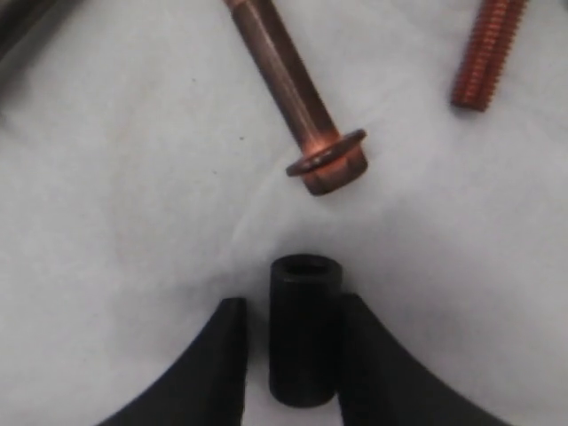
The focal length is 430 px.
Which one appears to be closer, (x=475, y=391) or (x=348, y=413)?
(x=348, y=413)

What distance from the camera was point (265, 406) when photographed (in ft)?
0.404

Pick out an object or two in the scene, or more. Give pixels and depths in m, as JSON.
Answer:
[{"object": "black sleeve", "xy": [305, 341], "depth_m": 0.101}, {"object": "copper bolt", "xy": [293, 84], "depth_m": 0.094}]

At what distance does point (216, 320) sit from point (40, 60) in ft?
0.234

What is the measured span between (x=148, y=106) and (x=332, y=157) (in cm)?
4.6

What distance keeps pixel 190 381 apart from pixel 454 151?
0.080 metres

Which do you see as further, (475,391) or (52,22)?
(475,391)

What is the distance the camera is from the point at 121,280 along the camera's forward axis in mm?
113

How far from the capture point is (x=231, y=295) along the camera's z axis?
11.5 cm

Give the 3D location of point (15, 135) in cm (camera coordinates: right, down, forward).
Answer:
(-6.4, -1.4, 10.4)

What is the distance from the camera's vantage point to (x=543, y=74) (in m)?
0.106

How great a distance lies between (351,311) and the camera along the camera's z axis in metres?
0.107

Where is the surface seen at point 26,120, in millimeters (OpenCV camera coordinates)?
(-61, -17, 103)

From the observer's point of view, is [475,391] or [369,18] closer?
[369,18]

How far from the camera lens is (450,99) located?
0.105 meters

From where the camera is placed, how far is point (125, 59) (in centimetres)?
10.1

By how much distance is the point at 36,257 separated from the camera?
0.363ft

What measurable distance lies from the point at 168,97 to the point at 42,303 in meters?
0.063
